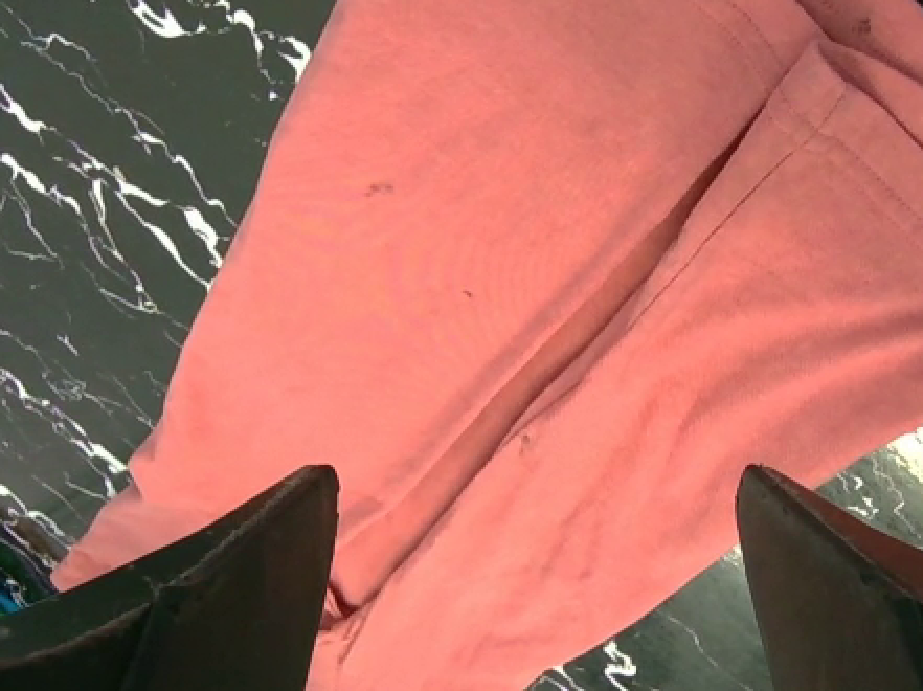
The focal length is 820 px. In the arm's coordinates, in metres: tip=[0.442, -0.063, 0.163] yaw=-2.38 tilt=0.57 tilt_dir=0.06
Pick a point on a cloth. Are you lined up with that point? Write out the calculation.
Cloth: at (641, 206)
Where the gripper would land: (738, 236)
Gap right in the image ≈ -0.034 m
Gap up in the image ≈ 0.005 m
Image right, in the arm's axes = (cos(yaw), sin(yaw)) = (cos(-2.38), sin(-2.38)) = (-0.724, -0.690)
Image up, in the arm's axes = (-sin(yaw), cos(yaw)) = (0.690, -0.724)
Move = gap right × image right + gap up × image up = -0.034 × (-0.724, -0.690) + 0.005 × (0.690, -0.724) = (0.028, 0.020) m
Target = tip + move = (0.442, -0.063) + (0.028, 0.020) = (0.470, -0.043) m
Length of the move = √(0.028² + 0.020²) = 0.034 m
Lined up (within 0.02 m)? 0.034 ≥ 0.02, so no
